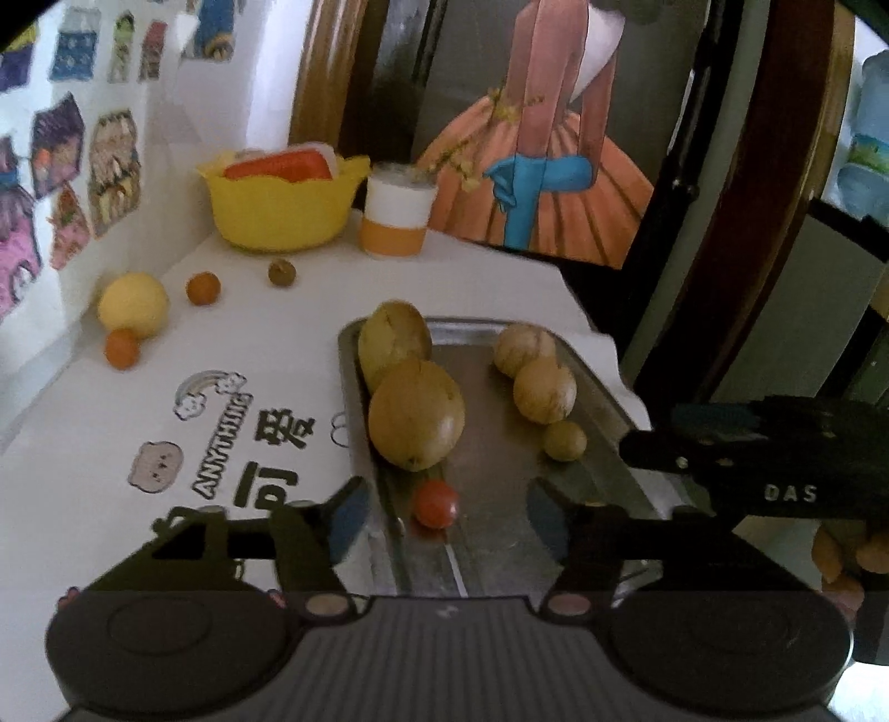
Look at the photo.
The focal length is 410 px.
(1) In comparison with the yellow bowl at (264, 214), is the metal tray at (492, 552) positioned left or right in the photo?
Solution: Right
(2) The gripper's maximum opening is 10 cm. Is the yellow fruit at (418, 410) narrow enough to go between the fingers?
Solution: Yes
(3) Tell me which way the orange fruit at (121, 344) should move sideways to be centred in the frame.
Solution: Right
